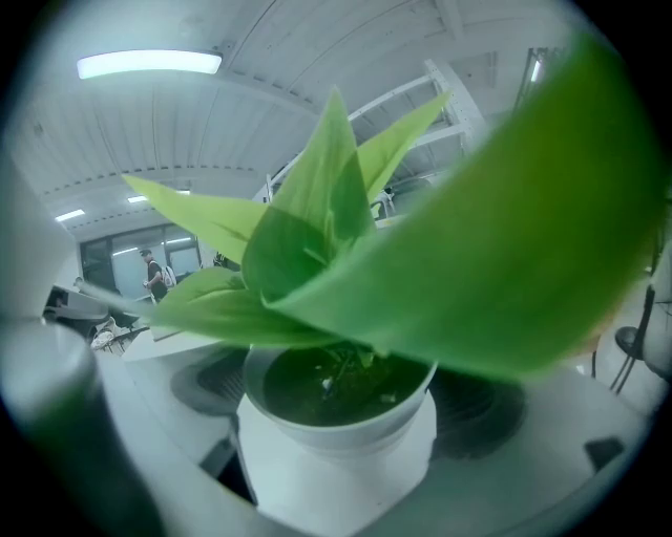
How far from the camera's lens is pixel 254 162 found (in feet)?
8.201

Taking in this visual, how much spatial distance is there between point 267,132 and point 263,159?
0.701m

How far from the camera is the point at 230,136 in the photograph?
168.4 centimetres

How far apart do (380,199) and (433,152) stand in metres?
0.489

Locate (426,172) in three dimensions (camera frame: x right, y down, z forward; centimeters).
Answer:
(78.8, -80.4, 113.5)

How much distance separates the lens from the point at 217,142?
167.8cm

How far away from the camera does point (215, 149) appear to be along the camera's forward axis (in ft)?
5.938

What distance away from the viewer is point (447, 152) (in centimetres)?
79.7

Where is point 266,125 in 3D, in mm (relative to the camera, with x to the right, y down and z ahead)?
(-993, -2015, 1709)

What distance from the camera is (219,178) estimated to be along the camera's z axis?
2.590 m

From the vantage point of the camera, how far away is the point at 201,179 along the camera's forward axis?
2331 millimetres

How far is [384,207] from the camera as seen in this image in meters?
1.083

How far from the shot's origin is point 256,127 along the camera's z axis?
5.544 ft

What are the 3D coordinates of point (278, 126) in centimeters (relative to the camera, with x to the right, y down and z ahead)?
(-82.9, -204.0, 179.0)
